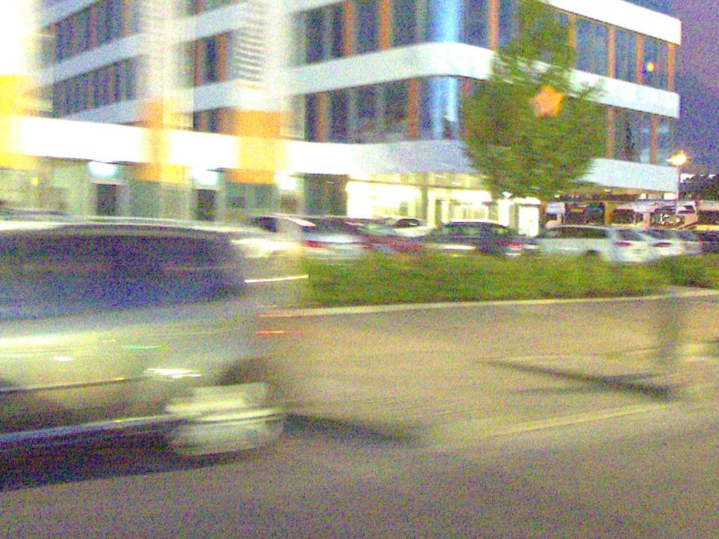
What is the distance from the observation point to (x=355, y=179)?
3384cm

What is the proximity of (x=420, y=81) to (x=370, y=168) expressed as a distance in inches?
148

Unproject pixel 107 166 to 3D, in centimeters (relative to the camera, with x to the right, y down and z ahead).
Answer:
(-894, -351, 2728)

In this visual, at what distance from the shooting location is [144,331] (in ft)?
16.5

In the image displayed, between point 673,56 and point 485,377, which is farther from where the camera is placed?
point 673,56

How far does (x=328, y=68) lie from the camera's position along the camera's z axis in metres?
33.5

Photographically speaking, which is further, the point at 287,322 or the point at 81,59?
the point at 81,59

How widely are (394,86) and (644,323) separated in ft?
59.2

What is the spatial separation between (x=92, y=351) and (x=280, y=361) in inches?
57.5

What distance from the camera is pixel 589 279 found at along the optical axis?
794 inches

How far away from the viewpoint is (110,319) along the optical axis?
4874mm

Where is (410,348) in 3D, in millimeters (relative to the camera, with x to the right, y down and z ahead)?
(652, 1031, 11148)

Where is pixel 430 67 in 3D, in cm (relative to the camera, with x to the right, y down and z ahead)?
(260, -727, 3039)

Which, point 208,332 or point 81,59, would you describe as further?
point 81,59

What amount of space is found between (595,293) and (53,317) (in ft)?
55.6

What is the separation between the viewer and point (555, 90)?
24367 mm

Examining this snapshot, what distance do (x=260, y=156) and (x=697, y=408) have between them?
888 cm

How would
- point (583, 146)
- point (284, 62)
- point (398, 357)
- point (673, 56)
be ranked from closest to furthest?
point (398, 357)
point (284, 62)
point (583, 146)
point (673, 56)

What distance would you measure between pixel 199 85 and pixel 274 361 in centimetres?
3563

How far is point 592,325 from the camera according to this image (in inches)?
600

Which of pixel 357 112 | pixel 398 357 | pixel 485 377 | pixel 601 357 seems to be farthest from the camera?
pixel 357 112

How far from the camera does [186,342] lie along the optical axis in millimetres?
5285

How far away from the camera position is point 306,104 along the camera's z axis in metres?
34.6
